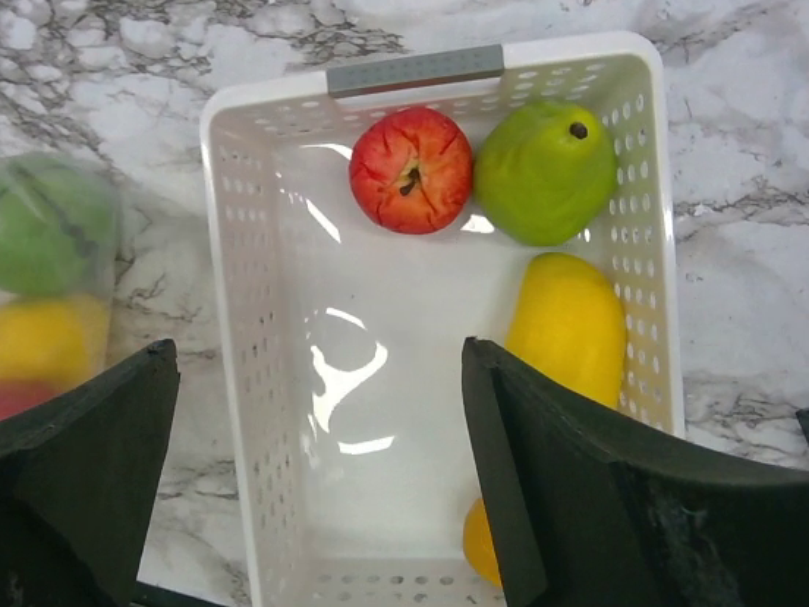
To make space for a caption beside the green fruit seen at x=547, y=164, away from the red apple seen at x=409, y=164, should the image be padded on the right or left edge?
Right.
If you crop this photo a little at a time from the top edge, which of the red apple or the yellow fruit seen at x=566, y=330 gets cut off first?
The red apple.
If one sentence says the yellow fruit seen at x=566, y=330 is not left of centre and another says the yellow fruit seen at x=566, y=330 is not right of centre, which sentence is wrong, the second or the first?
The second.
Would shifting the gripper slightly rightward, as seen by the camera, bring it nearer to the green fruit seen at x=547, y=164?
Yes.
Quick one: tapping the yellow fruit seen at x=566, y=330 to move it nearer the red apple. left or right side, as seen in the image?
Right.
